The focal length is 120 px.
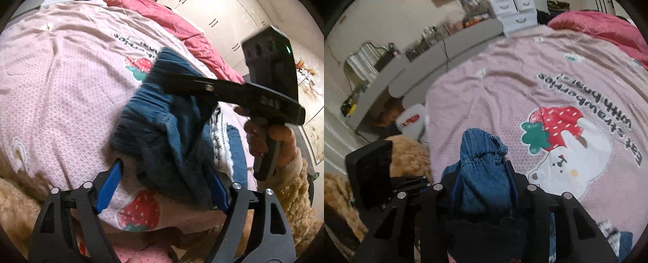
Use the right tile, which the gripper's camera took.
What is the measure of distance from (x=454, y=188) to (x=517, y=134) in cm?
13.1

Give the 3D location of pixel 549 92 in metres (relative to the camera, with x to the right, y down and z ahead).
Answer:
(0.123, -0.077, 0.204)

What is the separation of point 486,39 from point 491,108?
3.353 ft

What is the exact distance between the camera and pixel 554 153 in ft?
0.48

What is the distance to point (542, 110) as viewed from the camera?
0.635 ft

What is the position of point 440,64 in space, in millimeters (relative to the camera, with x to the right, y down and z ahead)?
(-380, -584, 887)

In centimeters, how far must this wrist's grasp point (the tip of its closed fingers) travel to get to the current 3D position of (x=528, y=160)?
6.4

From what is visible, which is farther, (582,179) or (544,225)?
(582,179)

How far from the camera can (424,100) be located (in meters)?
1.03

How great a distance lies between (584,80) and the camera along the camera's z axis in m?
0.17

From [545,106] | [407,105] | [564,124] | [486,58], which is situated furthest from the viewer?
[407,105]

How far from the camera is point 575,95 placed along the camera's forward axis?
176 millimetres

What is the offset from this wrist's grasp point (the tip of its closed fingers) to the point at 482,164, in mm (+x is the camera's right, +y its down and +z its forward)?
(-4, -8, -22)

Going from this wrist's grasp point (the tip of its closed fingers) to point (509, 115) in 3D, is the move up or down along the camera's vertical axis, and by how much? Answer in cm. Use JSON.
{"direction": "up", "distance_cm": 6.7}

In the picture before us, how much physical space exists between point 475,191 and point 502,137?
0.363ft

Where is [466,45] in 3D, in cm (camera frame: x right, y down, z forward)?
(-16.0, -74.5, 86.1)

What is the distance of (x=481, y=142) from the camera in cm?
12.5

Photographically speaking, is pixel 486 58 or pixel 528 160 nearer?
pixel 528 160

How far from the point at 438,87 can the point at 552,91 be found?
1.144ft

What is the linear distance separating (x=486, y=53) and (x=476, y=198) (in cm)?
46.5

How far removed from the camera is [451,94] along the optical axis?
0.32 metres

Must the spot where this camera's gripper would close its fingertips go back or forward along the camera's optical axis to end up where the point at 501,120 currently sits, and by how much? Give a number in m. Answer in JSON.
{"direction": "forward", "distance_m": 0.076}

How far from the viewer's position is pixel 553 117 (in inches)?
7.09

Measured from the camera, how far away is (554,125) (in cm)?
17.2

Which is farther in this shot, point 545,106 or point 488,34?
point 488,34

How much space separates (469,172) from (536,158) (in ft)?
0.32

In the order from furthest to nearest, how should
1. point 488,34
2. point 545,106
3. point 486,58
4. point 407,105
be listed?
point 407,105
point 488,34
point 486,58
point 545,106
